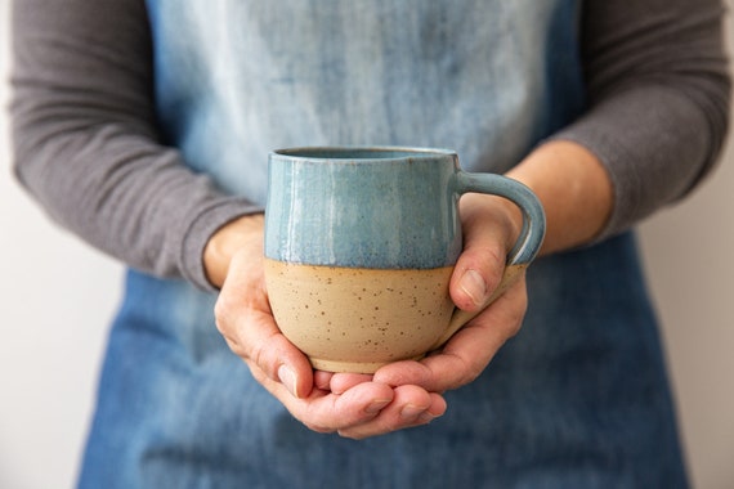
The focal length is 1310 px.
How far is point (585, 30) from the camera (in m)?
0.778
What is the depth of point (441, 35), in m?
0.712
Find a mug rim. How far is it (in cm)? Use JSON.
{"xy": [361, 153], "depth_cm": 59.5}
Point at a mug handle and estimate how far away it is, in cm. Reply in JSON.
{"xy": [520, 246], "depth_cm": 56.8}
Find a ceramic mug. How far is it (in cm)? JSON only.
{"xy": [374, 250], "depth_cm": 54.3}
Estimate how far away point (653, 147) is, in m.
0.708
